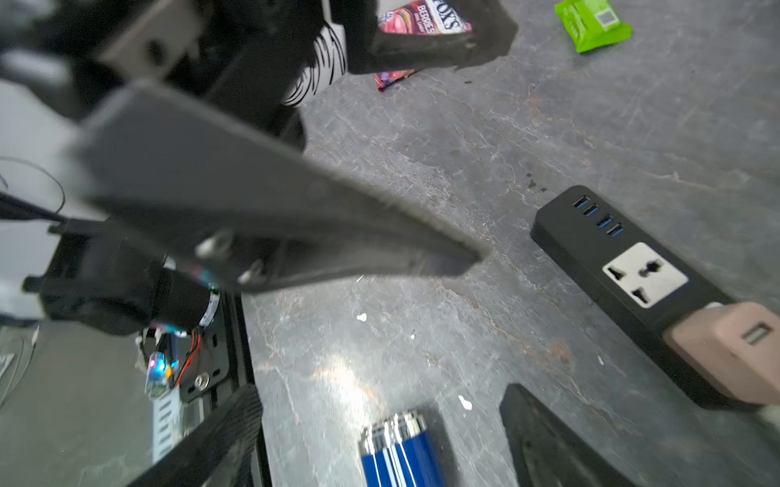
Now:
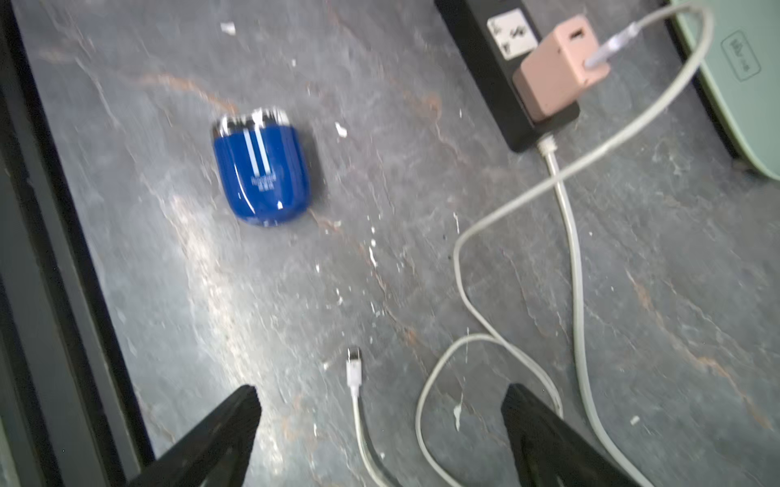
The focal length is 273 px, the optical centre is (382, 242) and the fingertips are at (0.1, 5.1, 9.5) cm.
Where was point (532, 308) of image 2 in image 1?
out of view
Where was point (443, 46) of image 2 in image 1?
[555, 281]
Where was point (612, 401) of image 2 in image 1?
out of view
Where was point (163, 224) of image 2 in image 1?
out of view
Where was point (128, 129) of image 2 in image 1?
[304, 423]
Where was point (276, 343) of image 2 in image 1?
out of view
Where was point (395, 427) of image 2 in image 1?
out of view
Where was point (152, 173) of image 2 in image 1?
[320, 465]
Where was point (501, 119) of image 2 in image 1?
[665, 366]
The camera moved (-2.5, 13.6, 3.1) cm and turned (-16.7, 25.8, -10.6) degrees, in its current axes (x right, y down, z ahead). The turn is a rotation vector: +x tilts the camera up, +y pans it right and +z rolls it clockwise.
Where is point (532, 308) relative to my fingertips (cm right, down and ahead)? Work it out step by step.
In image 1: out of view, so can't triangulate
Estimated depth ≈ 22.0 cm
Right of the camera ≈ 12.2 cm
Down from the camera ≈ 5.0 cm
From the fingertips = (right, down, depth) - fingertips = (12.2, 5.0, 22.0) - (0.1, 5.1, 9.5) = (12.1, -0.1, 12.5) cm
Between the fingers? no
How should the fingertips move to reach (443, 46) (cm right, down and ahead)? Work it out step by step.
In image 1: (555, 281)
Lens distortion: small, but non-square pixels can throw off triangulation
Estimated depth ≈ 24.5 cm
Right of the camera ≈ 5.5 cm
Down from the camera ≈ -16.4 cm
From the fingertips = (right, down, depth) - fingertips = (5.5, -16.4, 24.5) - (0.1, 5.1, 9.5) = (5.4, -21.5, 15.0) cm
Between the fingers? no
